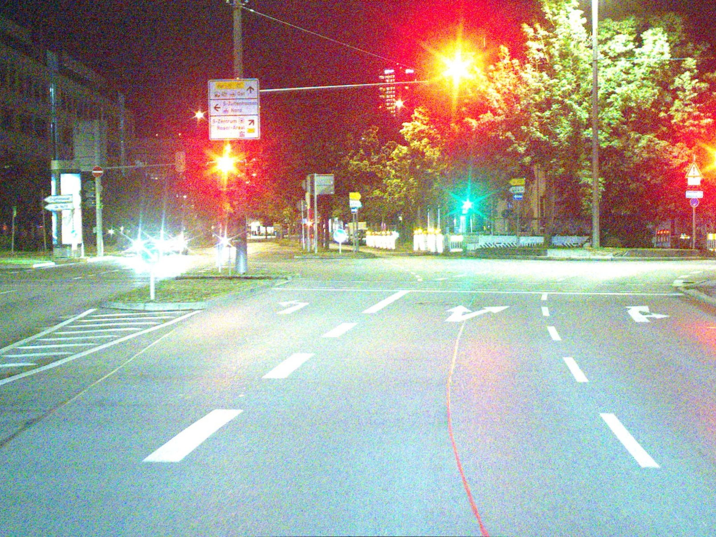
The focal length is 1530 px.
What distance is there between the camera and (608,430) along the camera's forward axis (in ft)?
39.4

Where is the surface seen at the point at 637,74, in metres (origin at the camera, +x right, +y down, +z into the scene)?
(13.45, -9.26, 73.78)

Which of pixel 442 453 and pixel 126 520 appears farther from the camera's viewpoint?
pixel 442 453

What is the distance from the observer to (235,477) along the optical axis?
9.56 m

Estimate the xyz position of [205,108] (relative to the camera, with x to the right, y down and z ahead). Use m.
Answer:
(-4.43, -4.63, 44.57)

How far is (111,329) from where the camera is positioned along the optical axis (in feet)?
75.0

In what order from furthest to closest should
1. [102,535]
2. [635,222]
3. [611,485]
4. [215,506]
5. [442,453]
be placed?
[635,222] > [442,453] > [611,485] > [215,506] > [102,535]

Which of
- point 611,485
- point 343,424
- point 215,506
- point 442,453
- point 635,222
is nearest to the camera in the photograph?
point 215,506

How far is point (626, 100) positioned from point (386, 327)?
55032mm

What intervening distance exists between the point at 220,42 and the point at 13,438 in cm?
3456

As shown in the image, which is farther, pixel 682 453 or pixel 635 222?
pixel 635 222

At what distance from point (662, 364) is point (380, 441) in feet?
24.6

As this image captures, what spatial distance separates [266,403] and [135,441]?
2.92m

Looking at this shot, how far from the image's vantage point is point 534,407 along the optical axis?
1359 centimetres

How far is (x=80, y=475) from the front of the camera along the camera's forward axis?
375 inches

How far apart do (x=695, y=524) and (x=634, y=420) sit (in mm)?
4642

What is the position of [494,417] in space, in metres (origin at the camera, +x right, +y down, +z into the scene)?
(1.15, 1.24, 12.89)

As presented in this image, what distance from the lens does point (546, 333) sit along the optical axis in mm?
22850

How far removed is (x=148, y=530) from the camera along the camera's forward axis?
784 centimetres

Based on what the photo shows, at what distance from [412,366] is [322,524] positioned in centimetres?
934

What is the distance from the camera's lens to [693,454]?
10.8m

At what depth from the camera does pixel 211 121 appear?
44822 mm

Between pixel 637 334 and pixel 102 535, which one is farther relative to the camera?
pixel 637 334
